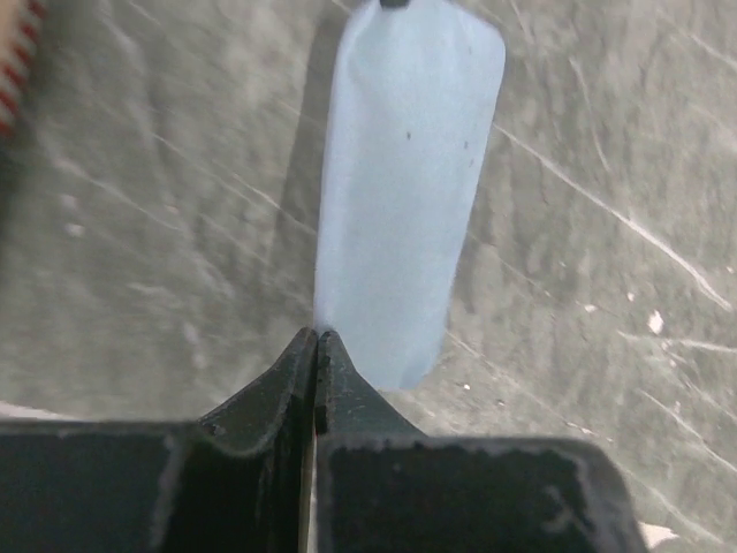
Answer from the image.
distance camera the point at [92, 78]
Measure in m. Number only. 0.174
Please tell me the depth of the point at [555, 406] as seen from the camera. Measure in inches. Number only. 7.9
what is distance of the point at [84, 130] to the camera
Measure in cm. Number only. 17.4
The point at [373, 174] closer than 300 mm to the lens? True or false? true
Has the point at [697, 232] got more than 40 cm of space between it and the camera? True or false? false
